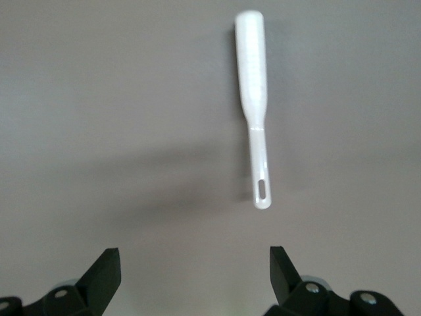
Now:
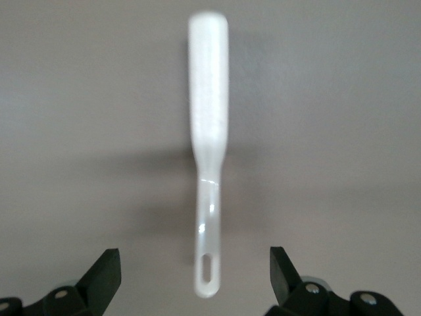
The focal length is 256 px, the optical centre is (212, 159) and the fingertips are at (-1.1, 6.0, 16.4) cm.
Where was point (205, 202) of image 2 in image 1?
[255, 144]
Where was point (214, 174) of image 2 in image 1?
[259, 124]
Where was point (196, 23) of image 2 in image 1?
[240, 19]
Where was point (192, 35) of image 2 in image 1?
[238, 27]
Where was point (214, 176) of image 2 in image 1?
[260, 126]
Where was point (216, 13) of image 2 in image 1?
[254, 10]
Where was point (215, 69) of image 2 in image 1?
[255, 50]
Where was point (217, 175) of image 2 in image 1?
[262, 125]
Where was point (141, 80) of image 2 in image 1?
[196, 64]
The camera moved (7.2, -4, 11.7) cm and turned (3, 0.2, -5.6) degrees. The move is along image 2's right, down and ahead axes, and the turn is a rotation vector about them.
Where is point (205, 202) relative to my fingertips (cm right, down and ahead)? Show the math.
In image 1: (255, 144)
Lens distortion: small
With the camera's turn undone = (255, 144) rotated by (-3, -0.2, 5.6) degrees = (255, 162)
Disparity in x = 255 - 205 = 50 px
Pixels from centre = 255 - 212 = 43 px
Depth = (focal length · move right - pixels from centre · move ahead) / disparity = (256 · 7.2 - 43 · 11.7) / 50 = (1843.2 - 503.1) / 50 = 1340.1 / 50 = 26.8 cm
Right of the camera = (x - centre x) · depth / focal length = (205 - 212) · 26.8 / 256 = -0.7 cm
Down from the camera = (y - centre y) · depth / focal length = (202 - 159) · 26.8 / 256 = 4.5 cm
Offset = (right, down, depth) - fingertips = (-0.7, 4.5, 26.8) - (-1.1, 6.0, 16.4) = (0.4, -1.5, 10.4) cm
Between the fingers? no
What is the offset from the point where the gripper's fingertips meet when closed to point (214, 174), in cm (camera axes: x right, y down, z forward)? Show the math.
In image 1: (259, 124)
Lens distortion: small
With the camera's turn undone = (259, 124) rotated by (-3, -0.2, 5.6) degrees = (260, 142)
Disparity in x = 260 - 214 = 46 px
Pixels from centre = 260 - 212 = 48 px
Depth = (focal length · move right - pixels from centre · move ahead) / disparity = (256 · 7.2 - 48 · 11.7) / 46 = (1843.2 - 561.6) / 46 = 1281.6 / 46 = 27.9 cm
Right of the camera = (x - centre x) · depth / focal length = (214 - 212) · 27.9 / 256 = 0.2 cm
Down from the camera = (y - centre y) · depth / focal length = (174 - 159) · 27.9 / 256 = 1.6 cm
Offset = (right, down, depth) - fingertips = (0.2, 1.6, 27.9) - (-1.1, 6.0, 16.4) = (1.3, -4.4, 11.5) cm
Between the fingers? no
